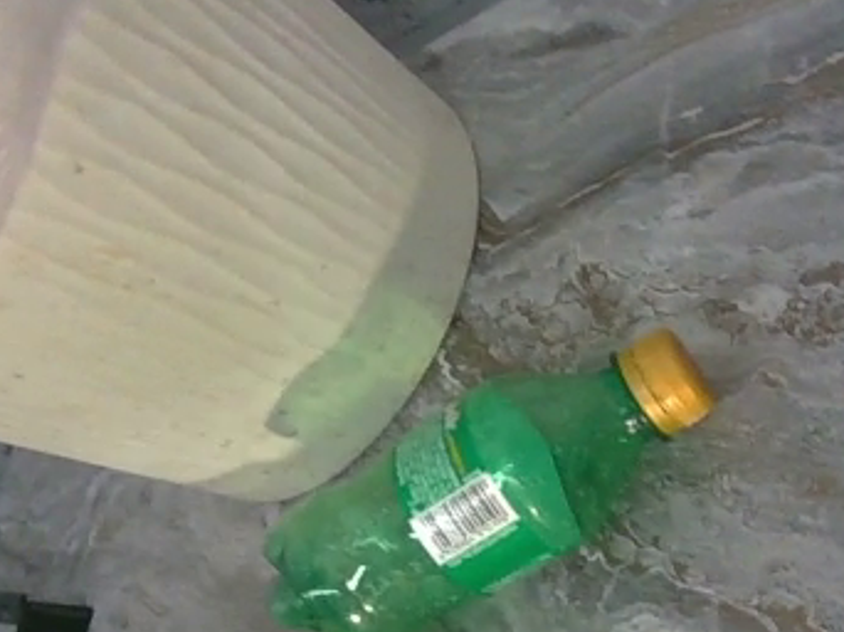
**Question:** Which object is smaller, the green bottle @ x=494, y=490 or the yellow-orange cap @ x=665, y=378, in terms of real physical size?
A) the yellow-orange cap B) the green bottle
**Answer:** A)

**Question:** is the green bottle @ x=494, y=490 down or up from the yellow-orange cap @ x=665, y=378 in the photo? select one
A) up B) down
**Answer:** B)

**Question:** Horizontally in the photo, is the path from the green bottle @ x=494, y=490 to the yellow-orange cap @ x=665, y=378 to the right or to the left?
A) left B) right
**Answer:** B)

